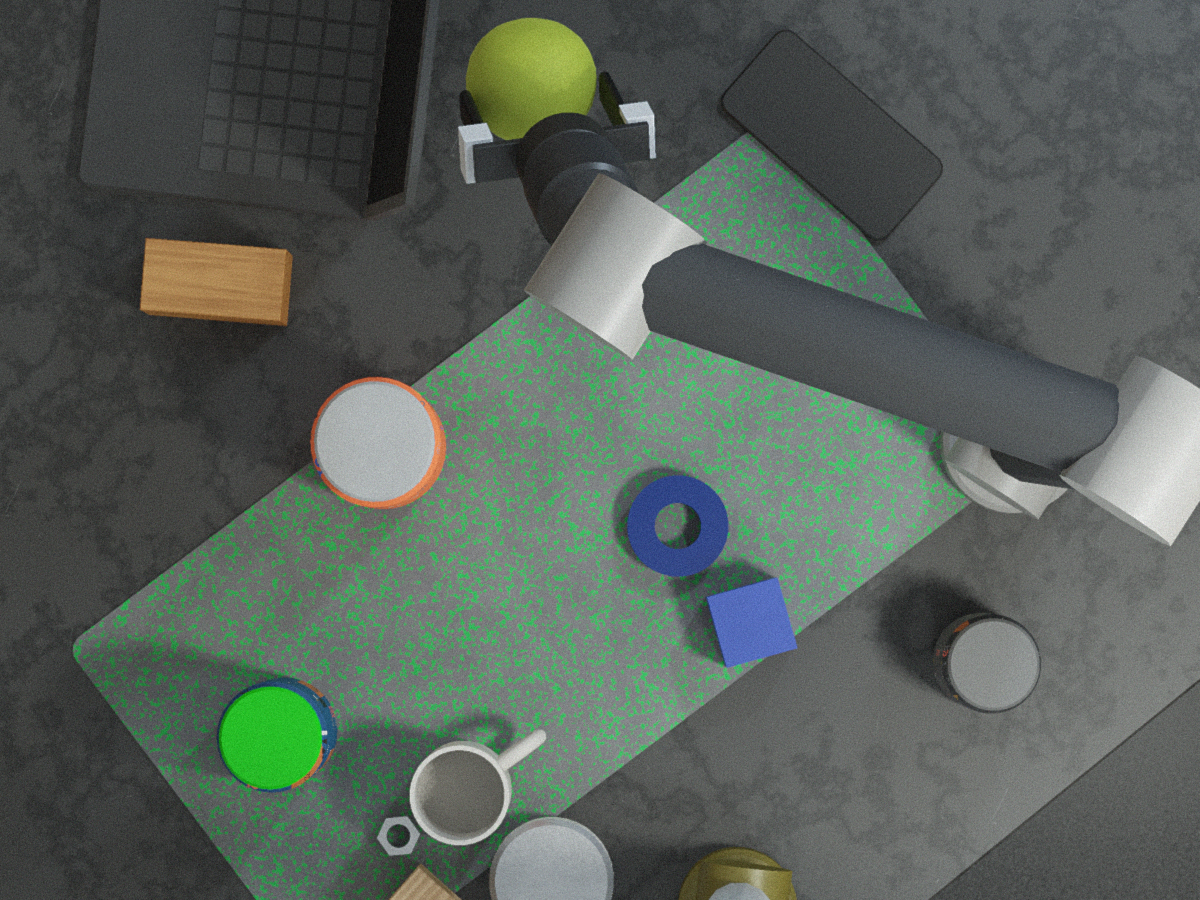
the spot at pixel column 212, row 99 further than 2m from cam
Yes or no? Yes
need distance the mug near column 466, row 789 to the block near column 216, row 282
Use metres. 0.39m
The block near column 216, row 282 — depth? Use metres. 3.15m
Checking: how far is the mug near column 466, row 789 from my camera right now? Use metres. 3.21m
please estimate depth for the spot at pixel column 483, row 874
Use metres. 3.21m
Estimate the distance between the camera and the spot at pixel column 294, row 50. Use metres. 3.21m
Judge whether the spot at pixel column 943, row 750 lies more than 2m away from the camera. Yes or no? Yes
